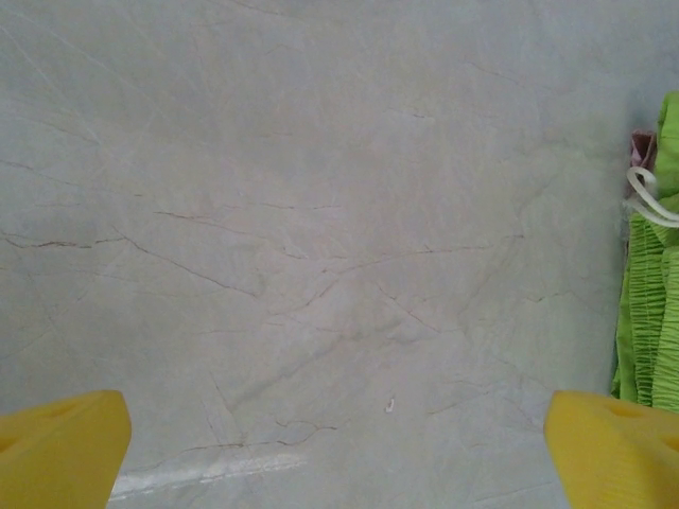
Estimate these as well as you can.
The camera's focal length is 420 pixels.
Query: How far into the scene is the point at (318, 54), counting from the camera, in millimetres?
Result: 205
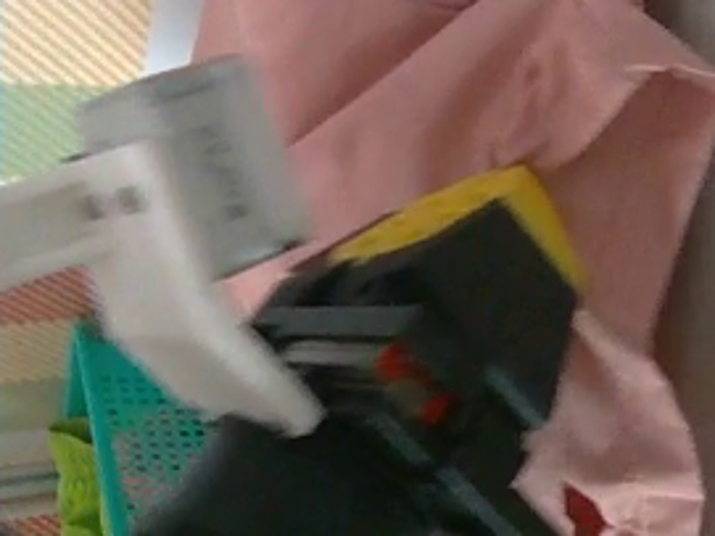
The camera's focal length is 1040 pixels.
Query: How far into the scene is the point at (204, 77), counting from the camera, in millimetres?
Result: 204
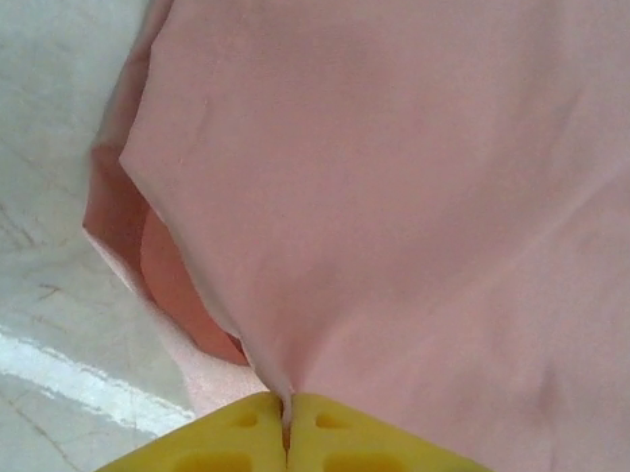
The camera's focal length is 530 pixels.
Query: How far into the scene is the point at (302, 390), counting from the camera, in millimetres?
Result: 177
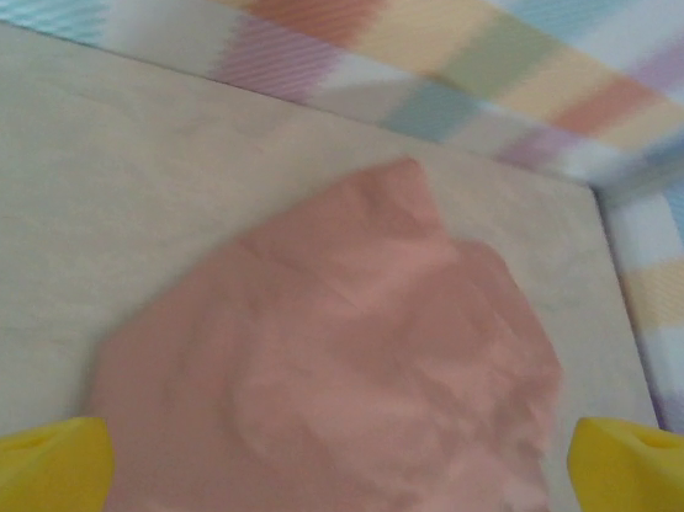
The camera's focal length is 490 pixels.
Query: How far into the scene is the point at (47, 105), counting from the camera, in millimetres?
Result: 326
